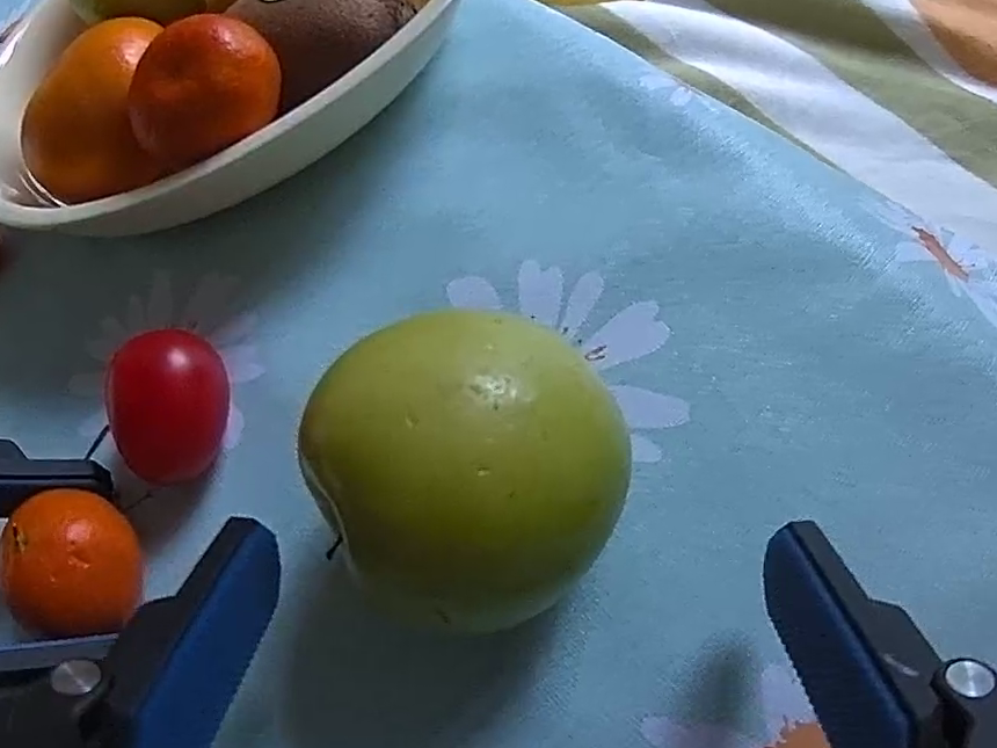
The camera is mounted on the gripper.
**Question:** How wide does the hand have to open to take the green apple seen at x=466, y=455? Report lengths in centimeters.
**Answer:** about 5 centimetres

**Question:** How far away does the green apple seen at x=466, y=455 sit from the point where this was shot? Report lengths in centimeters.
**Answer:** about 10 centimetres

